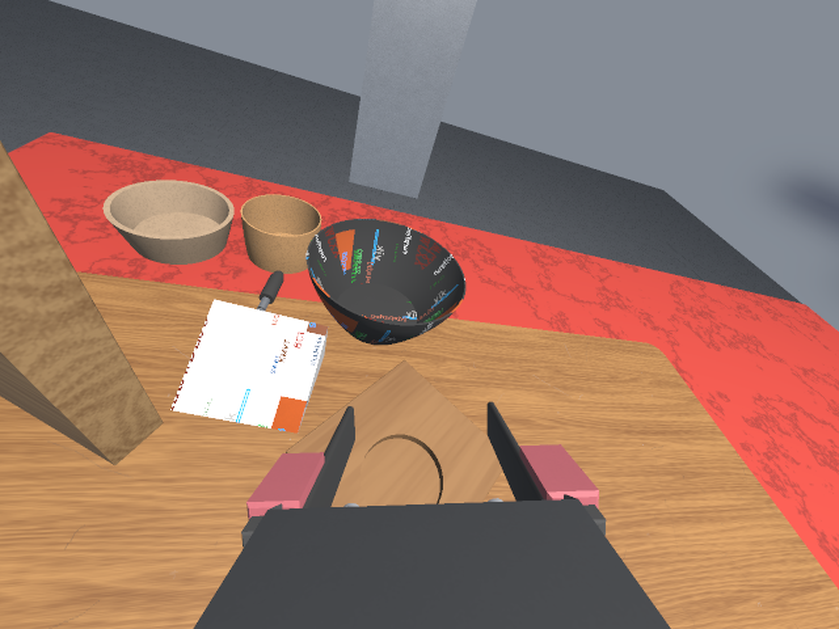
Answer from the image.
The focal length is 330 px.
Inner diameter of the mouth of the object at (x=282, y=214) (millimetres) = 65 millimeters
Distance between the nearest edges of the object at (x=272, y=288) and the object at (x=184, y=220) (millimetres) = 53 millimeters
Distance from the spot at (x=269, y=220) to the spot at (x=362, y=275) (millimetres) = 114 millimeters
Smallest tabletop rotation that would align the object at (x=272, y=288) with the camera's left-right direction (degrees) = 89°
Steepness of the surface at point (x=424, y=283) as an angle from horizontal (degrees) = 62°
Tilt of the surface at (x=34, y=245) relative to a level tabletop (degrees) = 90°
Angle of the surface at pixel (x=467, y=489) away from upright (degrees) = 90°
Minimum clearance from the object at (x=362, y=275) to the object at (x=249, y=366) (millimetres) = 9 millimeters
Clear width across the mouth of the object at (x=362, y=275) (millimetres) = 124 millimeters
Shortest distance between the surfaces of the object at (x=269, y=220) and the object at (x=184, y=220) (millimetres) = 8 millimeters
